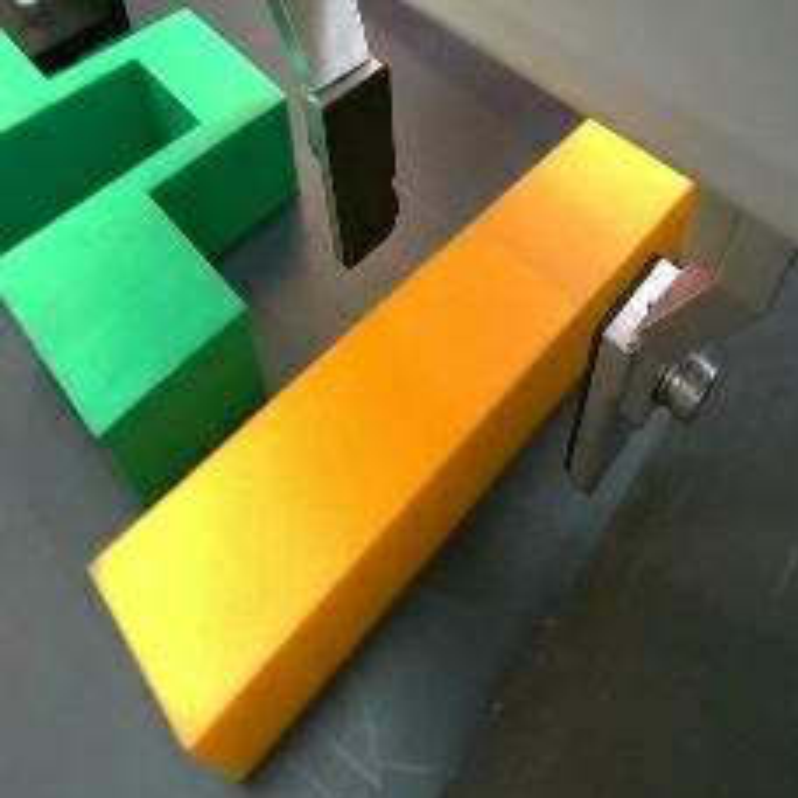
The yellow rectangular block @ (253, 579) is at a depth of 4.4 inches.
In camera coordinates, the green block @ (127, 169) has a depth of 8.2 inches.
